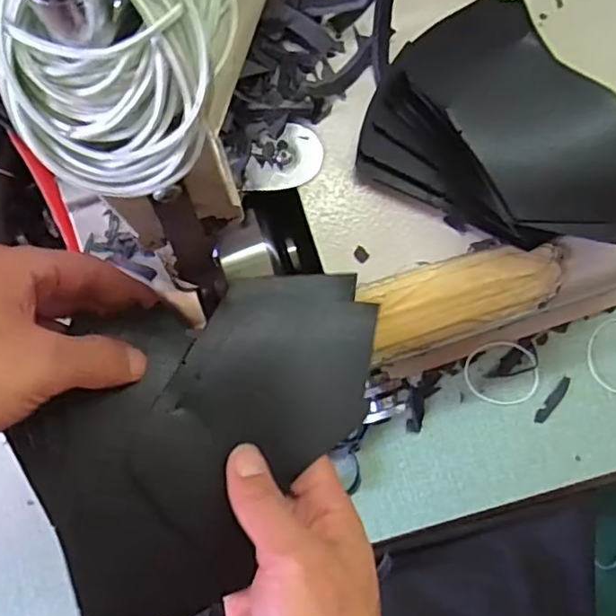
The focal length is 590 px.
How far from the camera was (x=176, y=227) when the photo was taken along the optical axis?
8.42 inches

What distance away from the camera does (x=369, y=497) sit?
0.444 m

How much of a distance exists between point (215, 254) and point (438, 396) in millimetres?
227

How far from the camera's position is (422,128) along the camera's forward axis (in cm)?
31.3

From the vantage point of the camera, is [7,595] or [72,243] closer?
[72,243]

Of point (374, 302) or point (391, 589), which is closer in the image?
point (374, 302)

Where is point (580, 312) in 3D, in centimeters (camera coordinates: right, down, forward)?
(21.4, 0.4, 46.8)

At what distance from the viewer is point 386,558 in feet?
1.452

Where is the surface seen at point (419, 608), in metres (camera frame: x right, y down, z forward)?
(0.082, 0.221, 0.430)

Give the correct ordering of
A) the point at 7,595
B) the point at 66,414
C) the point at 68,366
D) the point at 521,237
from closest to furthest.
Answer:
the point at 68,366 → the point at 66,414 → the point at 521,237 → the point at 7,595

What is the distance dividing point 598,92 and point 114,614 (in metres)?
0.344

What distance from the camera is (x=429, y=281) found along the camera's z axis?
0.317 m

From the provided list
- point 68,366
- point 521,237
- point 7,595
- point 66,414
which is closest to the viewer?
point 68,366

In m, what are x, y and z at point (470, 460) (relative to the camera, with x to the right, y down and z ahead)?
(0.125, 0.116, 0.451)

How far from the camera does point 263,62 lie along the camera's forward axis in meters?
0.329

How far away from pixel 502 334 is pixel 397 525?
0.540ft

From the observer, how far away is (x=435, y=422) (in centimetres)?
45.4

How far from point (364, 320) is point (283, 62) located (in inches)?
5.89

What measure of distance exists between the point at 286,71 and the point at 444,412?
270mm

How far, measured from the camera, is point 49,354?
0.221 metres

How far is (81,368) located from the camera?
9.16 inches

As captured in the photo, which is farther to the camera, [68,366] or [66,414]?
[66,414]

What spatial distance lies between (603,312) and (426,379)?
0.501 feet
